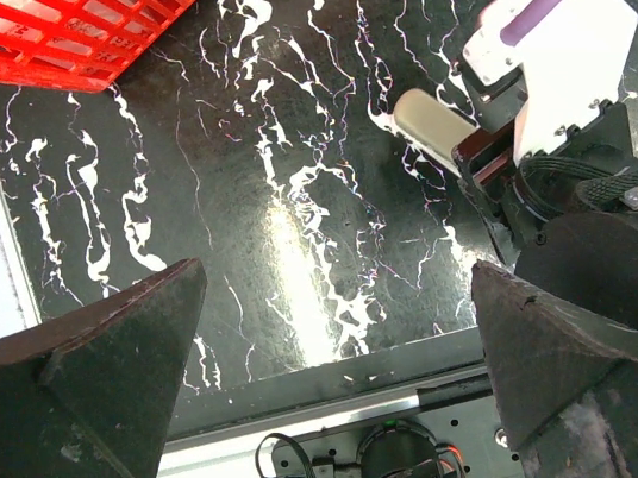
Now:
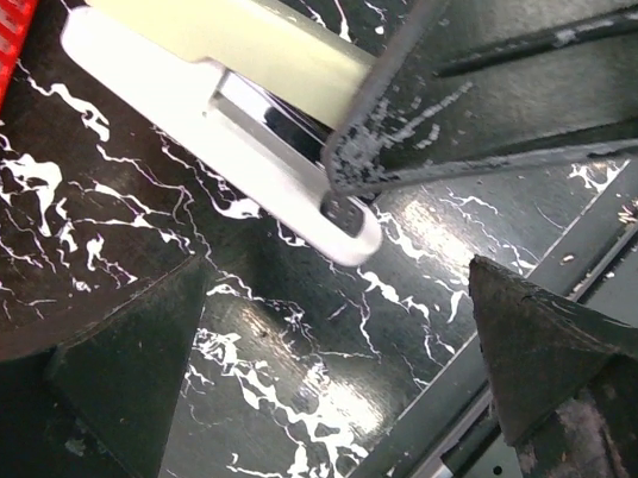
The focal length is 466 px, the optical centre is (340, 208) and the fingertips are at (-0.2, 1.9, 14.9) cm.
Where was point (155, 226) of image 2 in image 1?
[316, 96]
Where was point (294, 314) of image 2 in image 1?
[377, 223]
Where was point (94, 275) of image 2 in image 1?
[252, 106]
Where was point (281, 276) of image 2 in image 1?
[385, 189]
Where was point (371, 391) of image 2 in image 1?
[399, 312]
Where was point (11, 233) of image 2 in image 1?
[211, 39]
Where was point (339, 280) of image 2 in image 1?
[426, 218]
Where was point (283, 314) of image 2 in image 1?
[370, 218]
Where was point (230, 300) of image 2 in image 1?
[337, 184]
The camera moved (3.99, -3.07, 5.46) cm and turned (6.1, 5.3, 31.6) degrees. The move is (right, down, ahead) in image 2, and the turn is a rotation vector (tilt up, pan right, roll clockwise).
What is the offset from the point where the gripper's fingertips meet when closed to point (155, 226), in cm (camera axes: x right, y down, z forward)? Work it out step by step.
Same point in image 1: (316, 96)
Lens distortion: small
With the camera's turn undone = (316, 96) rotated by (-6.1, -5.3, -31.6) degrees = (233, 184)
Disparity in x = 233 - 155 = 78 px
Pixels from centre = 233 - 340 = -107 px
Depth = (focal length * move right - pixels from centre * move ahead) / disparity = (466 * 3.99 - (-107) * 5.46) / 78 = (1859.34 - (-584.22)) / 78 = 2443.56 / 78 = 31.3 cm
Right of the camera ~ -12.6 cm
Down from the camera ~ 1.2 cm
From the fingertips = (right, down, depth) - fingertips = (-12.6, 1.2, 31.3) - (-0.2, 1.9, 14.9) = (-12.4, -0.7, 16.4) cm
Between the fingers? no
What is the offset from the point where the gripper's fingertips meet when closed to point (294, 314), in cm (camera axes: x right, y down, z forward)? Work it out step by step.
Same point in image 1: (377, 223)
Lens distortion: small
With the camera's turn undone = (377, 223) rotated by (-6.1, -5.3, -31.6) degrees = (352, 260)
Disparity in x = 352 - 294 = 58 px
Pixels from centre = 352 - 340 = 12 px
Depth = (focal length * move right - pixels from centre * move ahead) / disparity = (466 * 3.99 - 12 * 5.46) / 58 = (1859.34 - 65.52) / 58 = 1793.82 / 58 = 30.9 cm
Right of the camera = (x - centre x) * depth / focal length = (294 - 340) * 30.9 / 466 = -3.1 cm
Down from the camera = (y - centre y) * depth / focal length = (314 - 208) * 30.9 / 466 = 7.0 cm
From the fingertips = (right, down, depth) - fingertips = (-3.1, 7.0, 30.9) - (-0.2, 1.9, 14.9) = (-2.9, 5.1, 16.0) cm
Between the fingers? no
